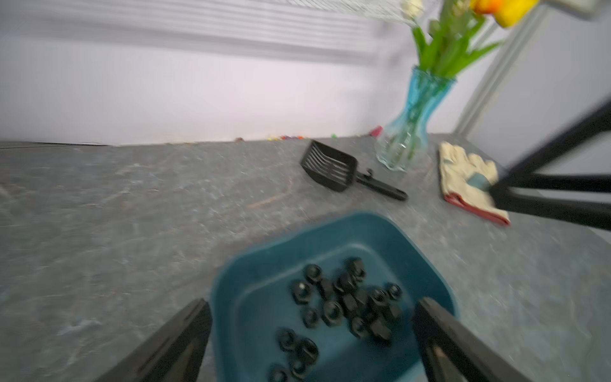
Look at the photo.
**Sideways distance, fingertips to the black nut at (302, 288)?**
7 millimetres to the left.

**Along the tool's pointing axis, how far past the tip is the black nut at (302, 288)?
(a) 256 millimetres
(b) 506 millimetres
(c) 66 millimetres
(d) 130 millimetres**
d

